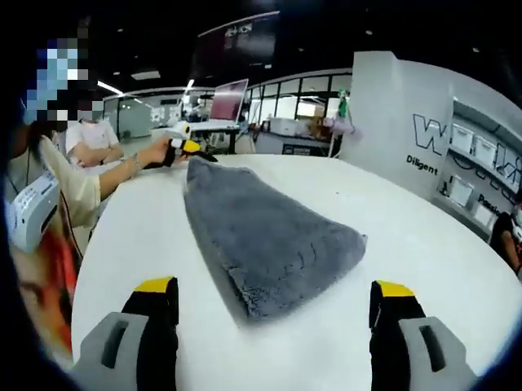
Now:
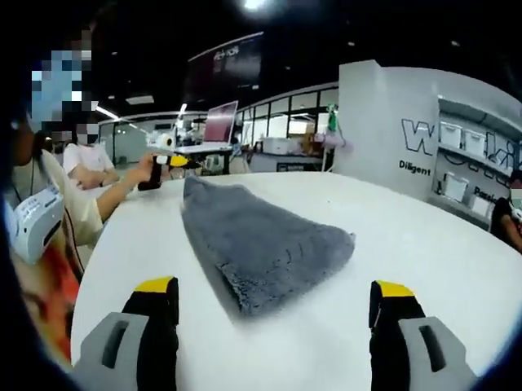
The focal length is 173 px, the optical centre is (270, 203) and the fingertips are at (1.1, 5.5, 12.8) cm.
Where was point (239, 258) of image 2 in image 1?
[246, 258]
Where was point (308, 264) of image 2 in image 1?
[320, 268]
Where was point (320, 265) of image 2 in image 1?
[331, 268]
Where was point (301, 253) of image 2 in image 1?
[314, 257]
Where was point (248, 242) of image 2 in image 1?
[255, 237]
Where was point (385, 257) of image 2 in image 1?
[392, 259]
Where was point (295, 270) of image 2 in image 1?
[307, 276]
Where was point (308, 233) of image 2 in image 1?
[320, 231]
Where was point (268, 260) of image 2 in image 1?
[279, 263]
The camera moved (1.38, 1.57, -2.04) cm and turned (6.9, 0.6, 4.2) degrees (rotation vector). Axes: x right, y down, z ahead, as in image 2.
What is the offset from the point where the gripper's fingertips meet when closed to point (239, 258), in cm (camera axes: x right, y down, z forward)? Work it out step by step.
In image 1: (246, 258)
Lens distortion: small
Corrected for the turn = (246, 258) rotated by (-6.9, -0.6, -4.2) degrees = (248, 284)
Disparity in y = 284 - 258 = 26 px
Pixels from centre = 284 - 203 = 81 px
Depth = (focal length · move down - pixels from centre · move ahead) / disparity = (173 · 1.57 - 81 · (-2.04)) / 26 = (271.61 - (-165.24)) / 26 = 436.85 / 26 = 16.8 cm
Right of the camera ≈ -3.2 cm
Down from the camera ≈ 5.7 cm
From the fingertips = (right, down, depth) - fingertips = (-3.2, 5.7, 16.8) - (1.1, 5.5, 12.8) = (-4.3, 0.2, 4.0) cm
Between the fingers? no
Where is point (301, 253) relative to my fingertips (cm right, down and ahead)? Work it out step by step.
In image 1: (314, 257)
Lens distortion: small
Corrected for the turn = (314, 257) rotated by (-6.9, -0.6, -4.2) degrees = (319, 277)
Disparity in y = 277 - 253 = 24 px
Pixels from centre = 277 - 203 = 74 px
Depth = (focal length · move down - pixels from centre · move ahead) / disparity = (173 · 1.57 - 74 · (-2.04)) / 24 = (271.61 - (-150.96)) / 24 = 422.57 / 24 = 17.6 cm
Right of the camera ≈ 3.2 cm
Down from the camera ≈ 5.4 cm
From the fingertips = (right, down, depth) - fingertips = (3.2, 5.4, 17.6) - (1.1, 5.5, 12.8) = (2.1, -0.1, 4.8) cm
Between the fingers? no
